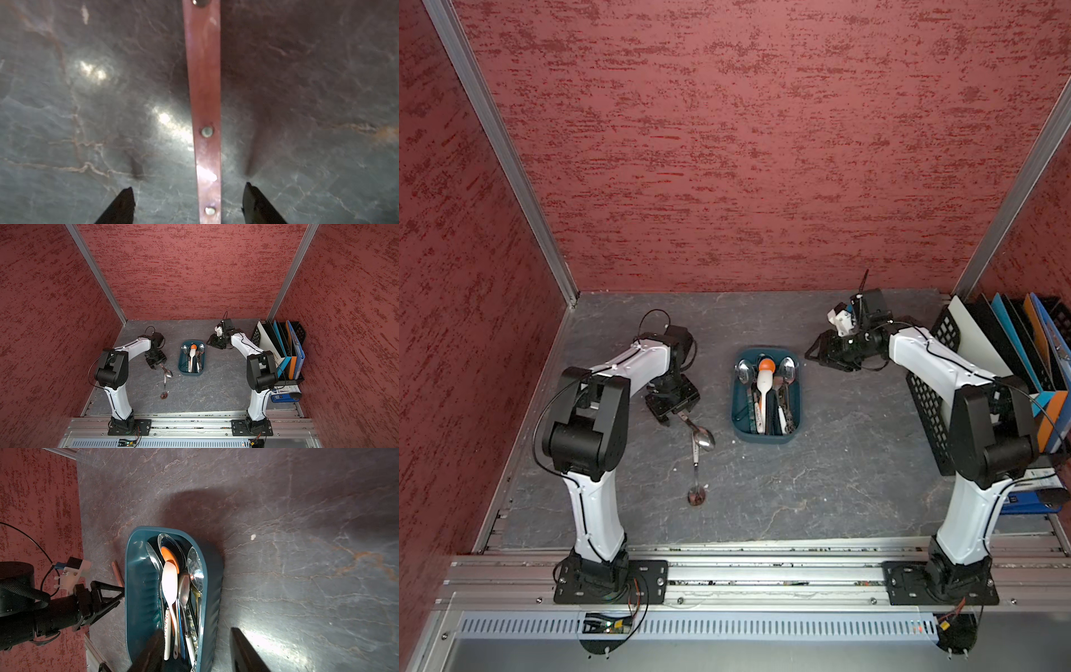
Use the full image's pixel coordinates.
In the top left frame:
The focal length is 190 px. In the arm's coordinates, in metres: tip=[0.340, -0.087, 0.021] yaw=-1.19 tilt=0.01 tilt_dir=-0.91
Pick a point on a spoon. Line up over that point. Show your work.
Spoon: at (204, 65)
Going straight down, the gripper lands at: (189, 180)
Gap right in the image ≈ 0.006 m
Gap up in the image ≈ 0.066 m
Image right, in the arm's axes = (cos(yaw), sin(yaw)) = (cos(-1.19), sin(-1.19)) = (0.372, -0.928)
Image up, in the arm's axes = (-sin(yaw), cos(yaw)) = (0.928, 0.372)
Move = gap right × image right + gap up × image up = 0.006 × (0.372, -0.928) + 0.066 × (0.928, 0.372) = (0.063, 0.019) m
Target = tip + move = (0.340, -0.087) + (0.063, 0.019) = (0.403, -0.068) m
Distance to move = √(0.063² + 0.019²) = 0.066 m
Lined up already (within 0.02 m)? 0.066 ≥ 0.02, so no
